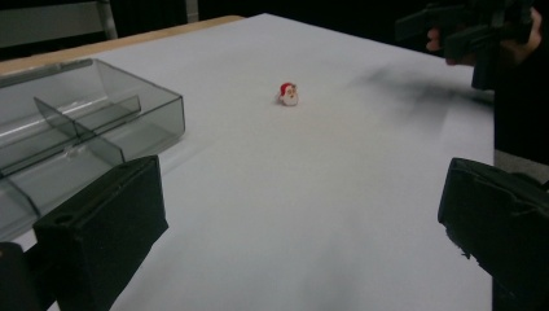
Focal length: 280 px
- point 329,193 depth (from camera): 0.226 m
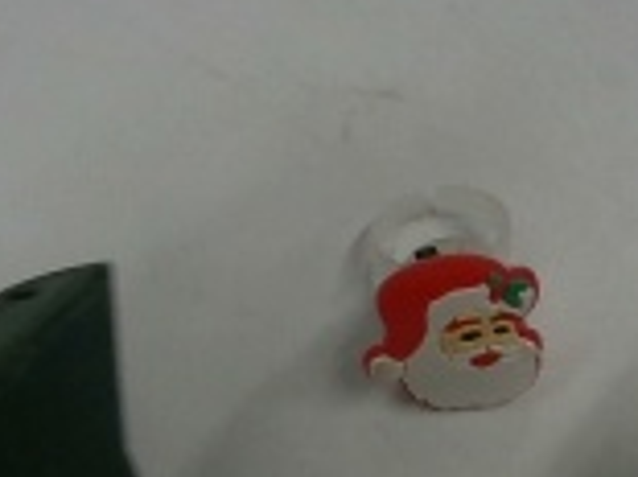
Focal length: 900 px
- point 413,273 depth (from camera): 0.105 m
